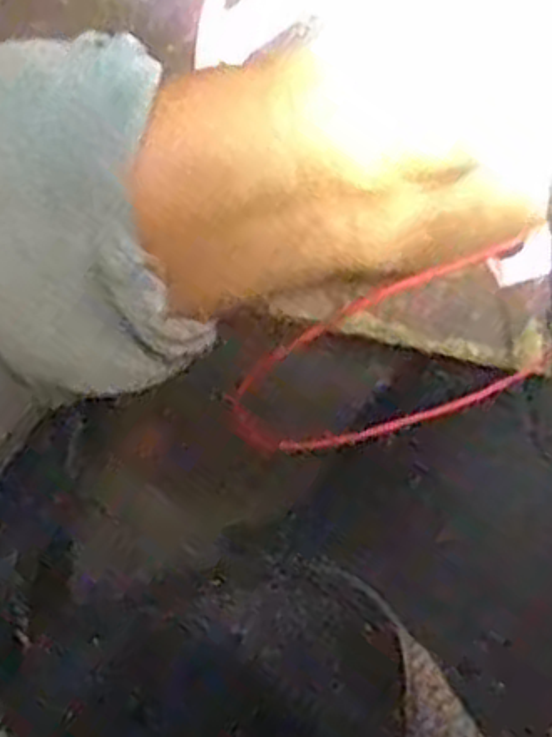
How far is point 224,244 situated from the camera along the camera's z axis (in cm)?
29.1

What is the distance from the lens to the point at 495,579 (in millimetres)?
577

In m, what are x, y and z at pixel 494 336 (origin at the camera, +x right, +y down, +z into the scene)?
(0.095, -0.016, 0.499)

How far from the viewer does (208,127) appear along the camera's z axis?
0.280m

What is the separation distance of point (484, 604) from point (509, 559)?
1.00 inches

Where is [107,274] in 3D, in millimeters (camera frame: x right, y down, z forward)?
(-42, -24, 271)

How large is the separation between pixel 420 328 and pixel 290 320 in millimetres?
58

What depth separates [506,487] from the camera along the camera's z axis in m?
0.573

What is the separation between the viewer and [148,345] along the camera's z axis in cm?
28.9

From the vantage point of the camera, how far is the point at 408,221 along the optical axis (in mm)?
290

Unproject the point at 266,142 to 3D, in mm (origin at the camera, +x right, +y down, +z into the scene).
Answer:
(-2, -59, 280)

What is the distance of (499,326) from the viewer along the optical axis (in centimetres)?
49.7

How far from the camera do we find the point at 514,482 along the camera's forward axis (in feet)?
1.880

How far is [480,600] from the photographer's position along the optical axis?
57.5 cm

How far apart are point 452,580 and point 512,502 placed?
0.162 ft
